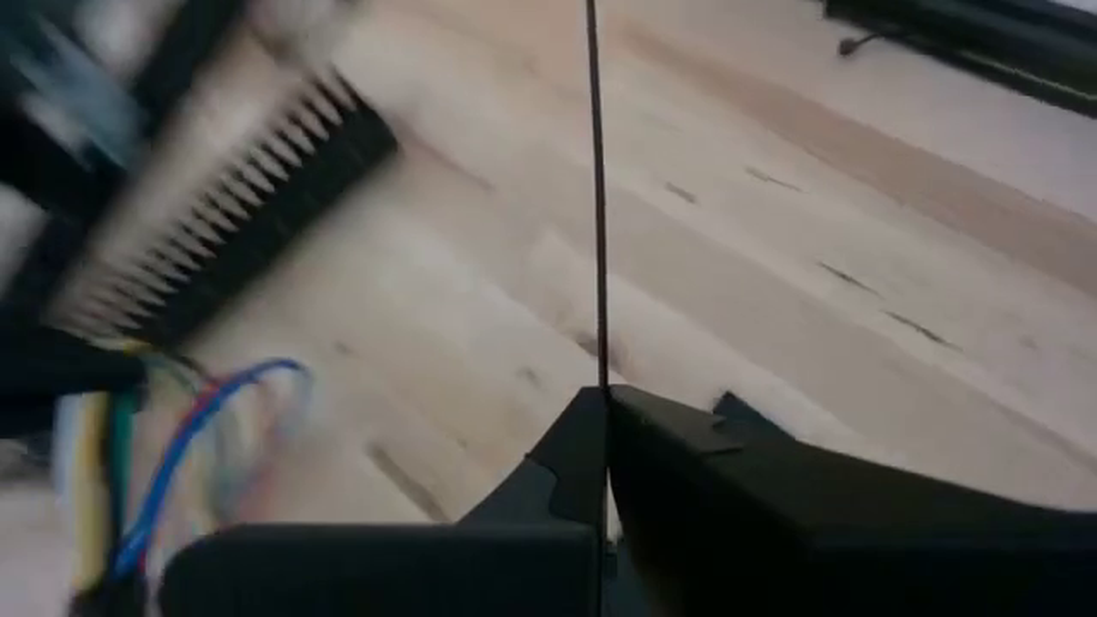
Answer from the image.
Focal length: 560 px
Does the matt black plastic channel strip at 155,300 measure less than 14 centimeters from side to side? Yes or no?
Yes.
